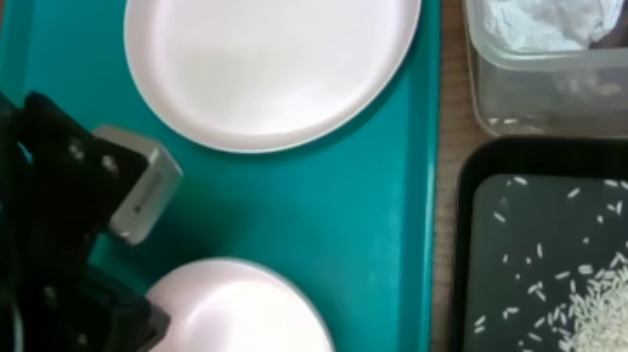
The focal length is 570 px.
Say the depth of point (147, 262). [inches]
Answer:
about 13.8 inches
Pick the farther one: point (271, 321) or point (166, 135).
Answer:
point (166, 135)
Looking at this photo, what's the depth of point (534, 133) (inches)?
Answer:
about 12.4 inches
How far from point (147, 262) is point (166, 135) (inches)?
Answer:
about 3.3 inches
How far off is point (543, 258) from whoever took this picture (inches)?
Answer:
about 12.2 inches
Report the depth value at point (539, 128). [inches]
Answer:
about 12.4 inches
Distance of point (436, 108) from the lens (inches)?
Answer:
about 12.8 inches
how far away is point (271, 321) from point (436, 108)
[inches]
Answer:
about 5.9 inches
